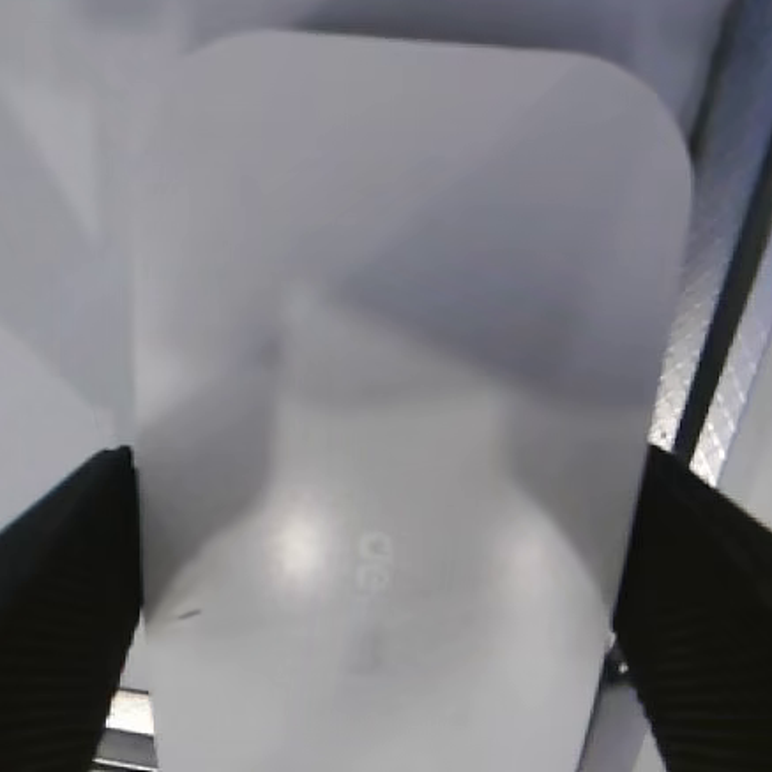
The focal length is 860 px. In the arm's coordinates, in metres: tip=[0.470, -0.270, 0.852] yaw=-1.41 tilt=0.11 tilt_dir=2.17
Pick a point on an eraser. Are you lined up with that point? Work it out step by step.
Eraser: pixel (408, 366)
Going straight down, the gripper lands at: (370, 497)
Offset right in the picture: about 0.005 m
Offset up in the picture: about 0.027 m
Picture right, in the arm's axes = (cos(yaw), sin(yaw)) = (cos(-1.41), sin(-1.41)) = (0.160, -0.987)
Picture up, in the arm's axes = (-sin(yaw), cos(yaw)) = (0.987, 0.160)
Move = offset right * picture right + offset up * picture up = 0.005 * (0.160, -0.987) + 0.027 * (0.987, 0.160) = (0.027, -0.001) m
Goal = tip + move = (0.470, -0.270) + (0.027, -0.001) = (0.497, -0.271) m
Distance to move = sqrt(0.027^2 + (-0.001)^2) = 0.027 m
Lined up (within 0.02 m)? 0.027 >= 0.02, so no
